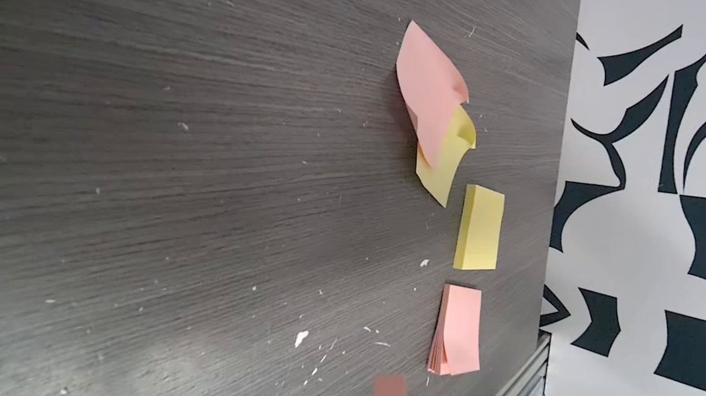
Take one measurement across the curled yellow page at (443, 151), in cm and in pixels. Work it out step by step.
Real span ≈ 6.6 cm
Edges: (426, 188), (464, 110)
Apparent span = √((464 - 426)² + (188 - 110)²) = 87 px
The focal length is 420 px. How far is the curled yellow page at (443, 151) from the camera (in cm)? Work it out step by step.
Depth = focal length × real span / apparent span = 420 × 6.6 / 87 = 31.9 cm
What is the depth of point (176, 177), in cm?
17.2
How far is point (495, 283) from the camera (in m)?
0.498
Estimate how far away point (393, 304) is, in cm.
32.3
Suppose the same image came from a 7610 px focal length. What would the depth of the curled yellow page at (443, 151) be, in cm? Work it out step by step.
Depth = focal length × real span / apparent span = 7610 × 6.6 / 87 = 577.3 cm
